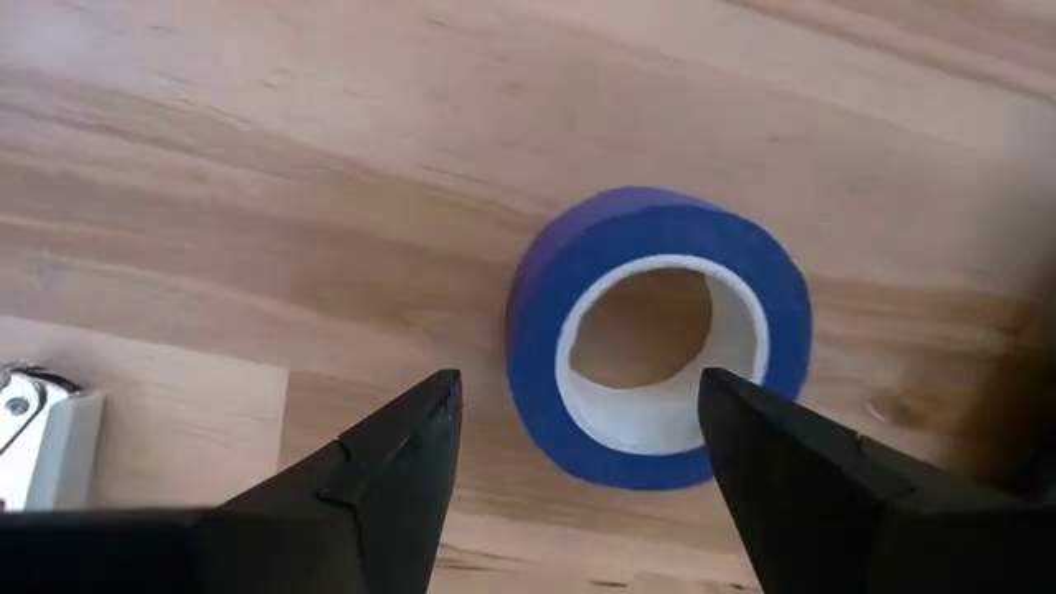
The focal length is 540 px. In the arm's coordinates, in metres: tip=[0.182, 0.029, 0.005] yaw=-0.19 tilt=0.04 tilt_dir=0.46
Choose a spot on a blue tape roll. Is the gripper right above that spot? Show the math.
Blue tape roll: at (659, 339)
Where the gripper would land: (581, 352)
Error right in the picture ~ 0.019 m
Error up in the picture ~ 0.003 m
Picture right, in the arm's axes = (cos(yaw), sin(yaw)) = (cos(-0.19), sin(-0.19)) = (0.982, -0.189)
Picture up, in the arm's axes = (-sin(yaw), cos(yaw)) = (0.189, 0.982)
Move = error right * picture right + error up * picture up = 0.019 * (0.982, -0.189) + 0.003 * (0.189, 0.982) = (0.019, -0.001) m
Target = tip + move = (0.182, 0.029) + (0.019, -0.001) = (0.201, 0.028) m
Length of the move = sqrt(0.019**2 + (-0.001)**2) = 0.019 m
Lined up (within 0.02 m)? 0.019 < 0.02, so yes
